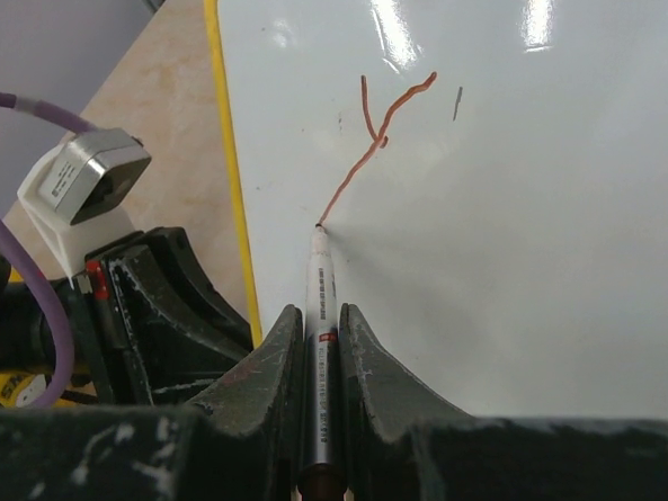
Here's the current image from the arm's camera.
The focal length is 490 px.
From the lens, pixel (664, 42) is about 13.4 centimetres away.
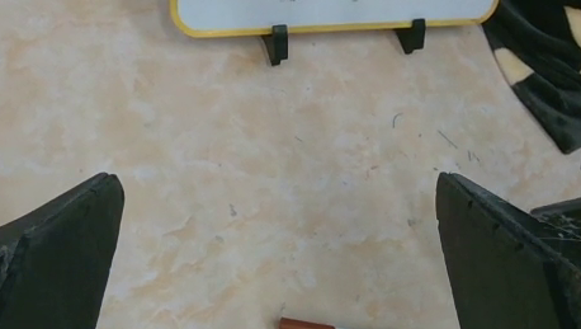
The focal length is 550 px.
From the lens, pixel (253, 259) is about 42.1 centimetres away.
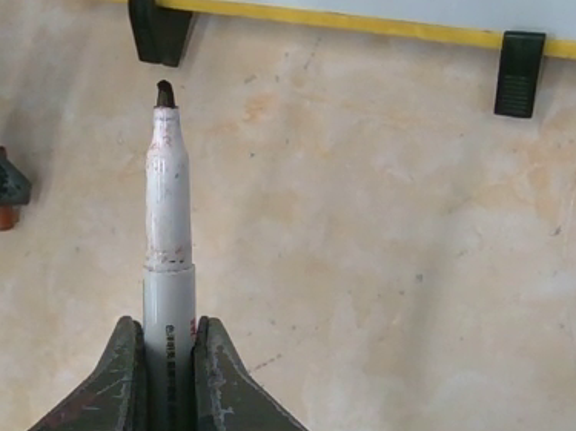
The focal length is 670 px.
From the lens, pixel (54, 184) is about 33.1 centimetres away.
